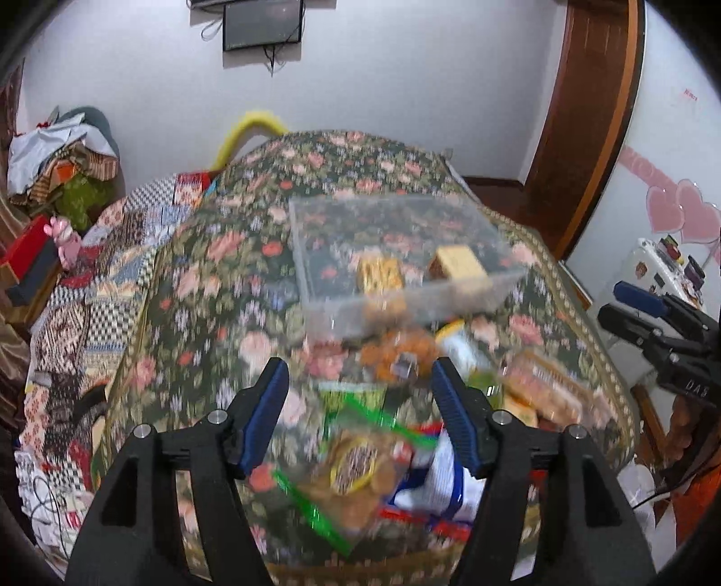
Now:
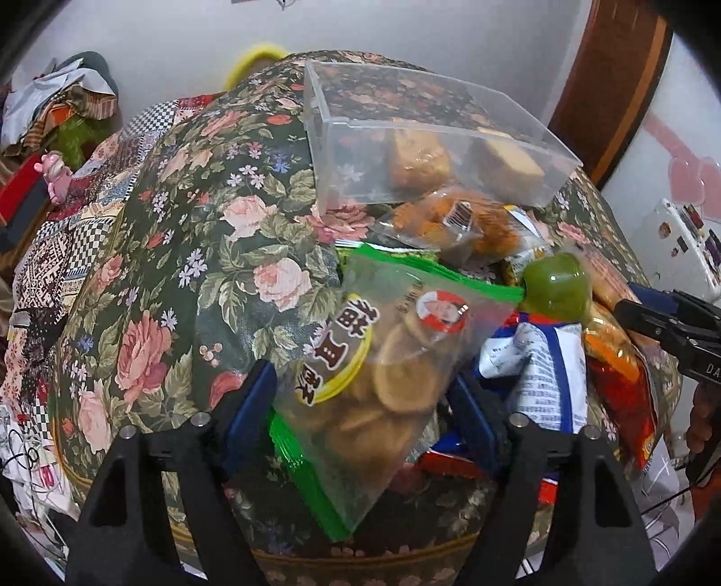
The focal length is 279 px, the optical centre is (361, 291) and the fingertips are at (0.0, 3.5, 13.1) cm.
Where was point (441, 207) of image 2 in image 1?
[391, 355]
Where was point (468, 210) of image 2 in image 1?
[407, 360]
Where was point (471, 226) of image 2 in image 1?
[410, 372]
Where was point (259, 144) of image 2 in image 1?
[258, 277]
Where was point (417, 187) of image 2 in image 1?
[380, 323]
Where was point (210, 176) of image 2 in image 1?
[223, 312]
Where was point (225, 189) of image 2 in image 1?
[237, 327]
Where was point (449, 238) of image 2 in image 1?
[394, 379]
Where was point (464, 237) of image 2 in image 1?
[404, 380]
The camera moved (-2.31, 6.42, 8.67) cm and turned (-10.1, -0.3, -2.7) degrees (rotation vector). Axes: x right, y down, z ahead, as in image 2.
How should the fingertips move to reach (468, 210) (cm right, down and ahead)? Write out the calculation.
Same point in image 1: (407, 360)
Lens distortion: too large to triangulate
Estimated depth ≈ 15.0 cm
Right of the camera ≈ 6.3 cm
Down from the camera ≈ -4.8 cm
From the fingertips = (right, down, depth) − fingertips = (6.3, -4.8, 15.0) − (0.0, 3.5, 13.1) = (6.3, -8.3, 1.9) cm
Is that point where the fingertips would close? no
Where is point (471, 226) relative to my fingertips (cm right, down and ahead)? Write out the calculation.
Same point in image 1: (410, 372)
Lens distortion: too large to triangulate
Estimated depth ≈ 15.1 cm
Right of the camera ≈ 6.5 cm
Down from the camera ≈ -3.8 cm
From the fingertips = (right, down, depth) − fingertips = (6.5, -3.8, 15.1) − (0.0, 3.5, 13.1) = (6.5, -7.3, 2.0) cm
Is that point where the fingertips would close? no
